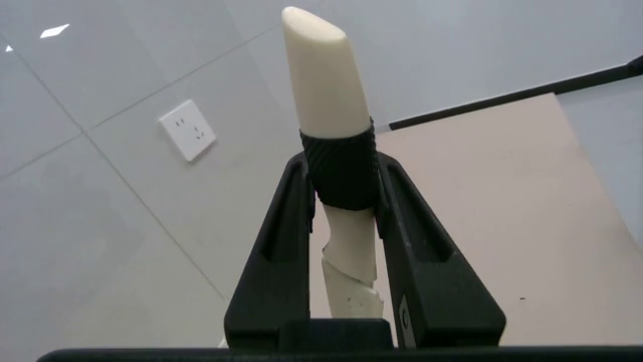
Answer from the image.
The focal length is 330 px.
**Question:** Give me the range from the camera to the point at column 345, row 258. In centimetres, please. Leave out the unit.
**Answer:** 13.1

